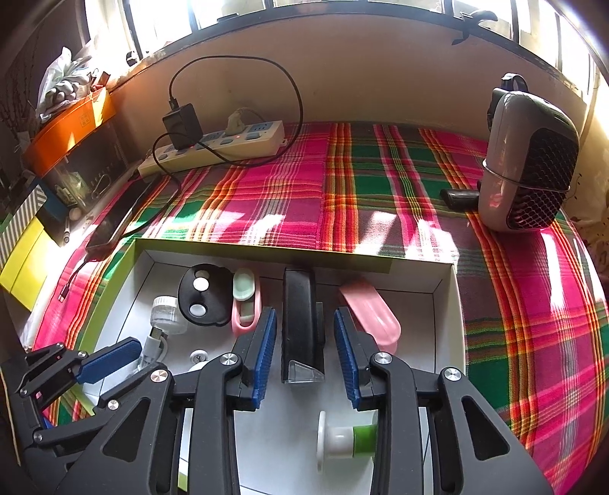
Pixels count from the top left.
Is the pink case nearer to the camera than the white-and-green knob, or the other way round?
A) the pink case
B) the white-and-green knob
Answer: B)
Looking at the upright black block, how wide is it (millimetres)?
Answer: 22 mm
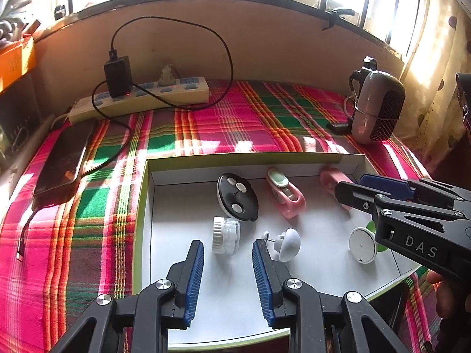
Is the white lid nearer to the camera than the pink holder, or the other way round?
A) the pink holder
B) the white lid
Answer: B)
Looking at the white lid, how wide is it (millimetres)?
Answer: 18 mm
